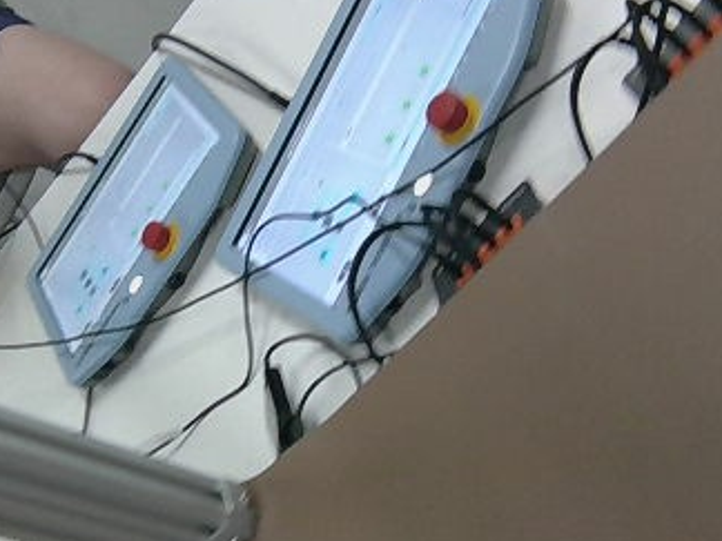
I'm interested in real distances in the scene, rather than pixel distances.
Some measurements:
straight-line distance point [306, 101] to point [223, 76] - 19.2 centimetres
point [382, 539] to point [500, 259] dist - 16.1 centimetres
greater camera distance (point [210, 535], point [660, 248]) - point [210, 535]
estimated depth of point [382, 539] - 53.6 centimetres
